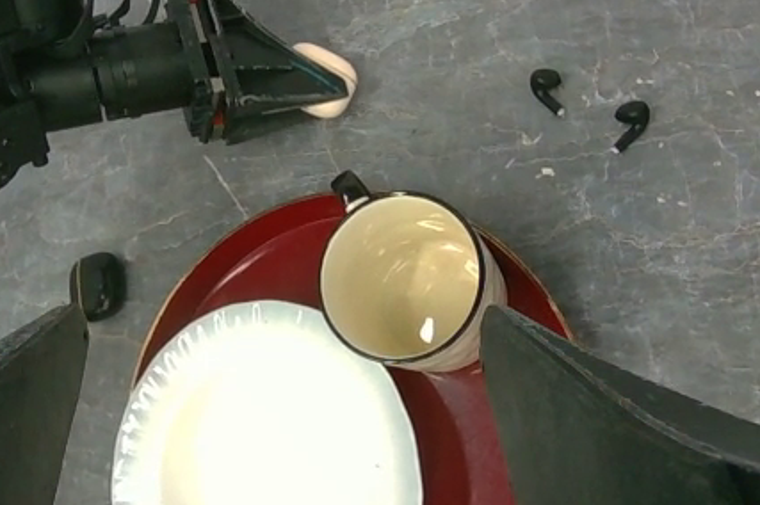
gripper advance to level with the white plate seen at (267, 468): 3in
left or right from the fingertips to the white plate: left
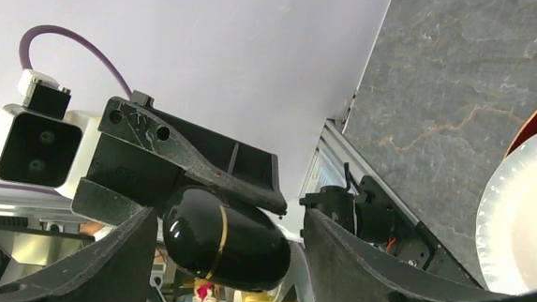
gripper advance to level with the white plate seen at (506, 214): 4in
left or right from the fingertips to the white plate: right
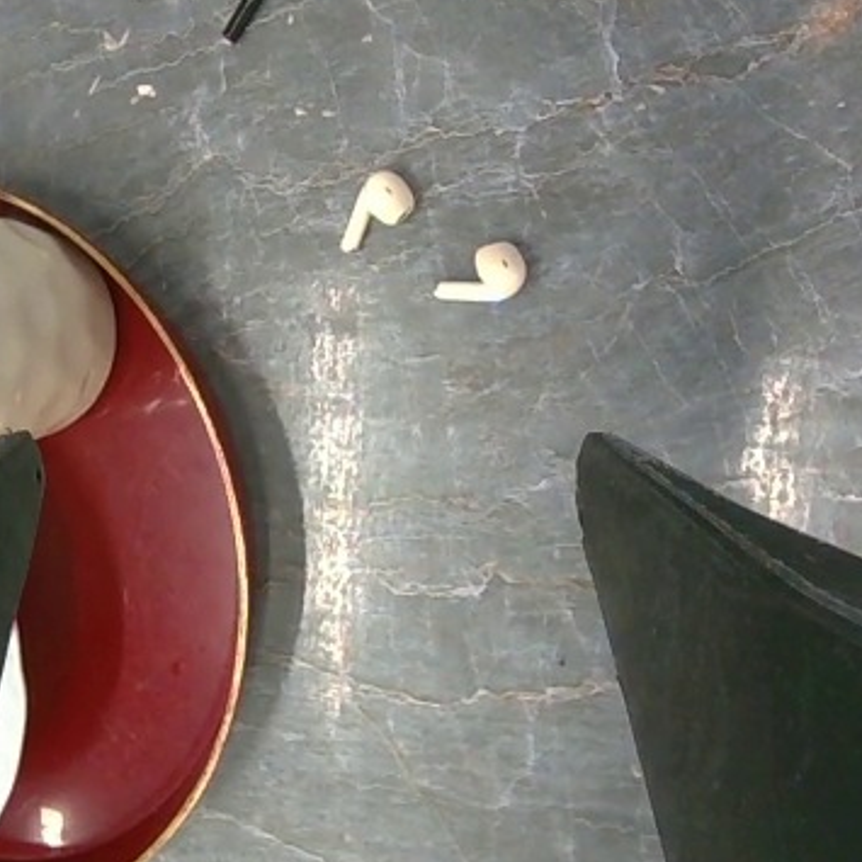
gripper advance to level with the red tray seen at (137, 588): 3in
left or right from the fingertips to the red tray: left
